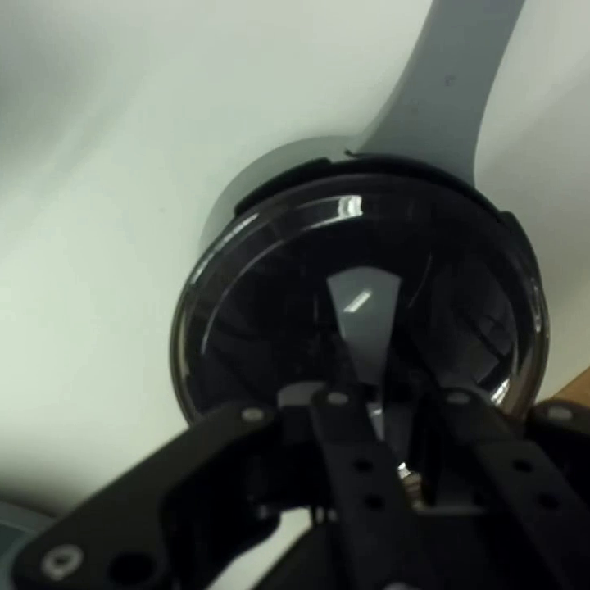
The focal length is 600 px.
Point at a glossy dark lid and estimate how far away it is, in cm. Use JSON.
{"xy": [401, 228], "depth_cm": 17.0}
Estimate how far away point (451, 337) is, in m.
0.18
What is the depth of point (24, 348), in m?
0.28
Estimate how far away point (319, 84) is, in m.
0.24
